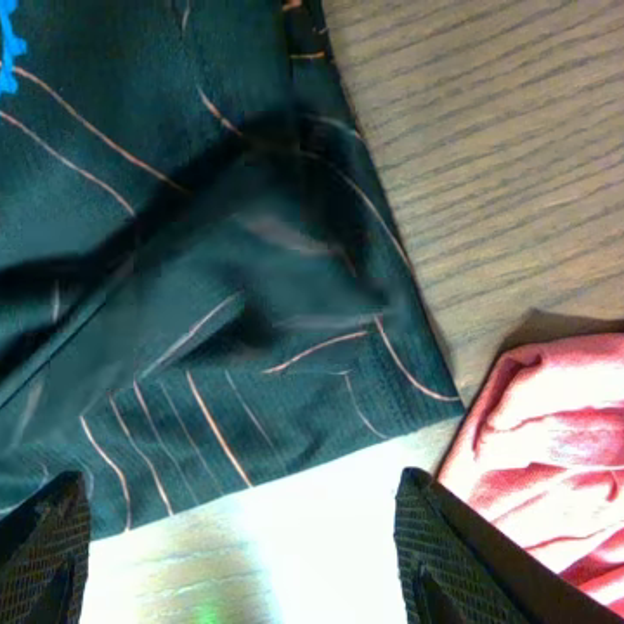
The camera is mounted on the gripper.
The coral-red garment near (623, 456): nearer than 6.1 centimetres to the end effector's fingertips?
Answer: no
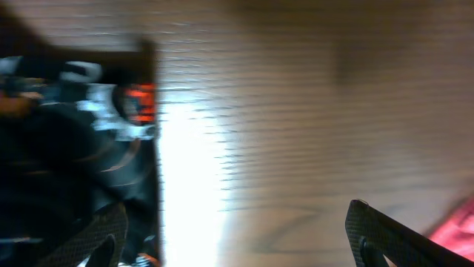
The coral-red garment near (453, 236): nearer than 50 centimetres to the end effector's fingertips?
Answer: yes
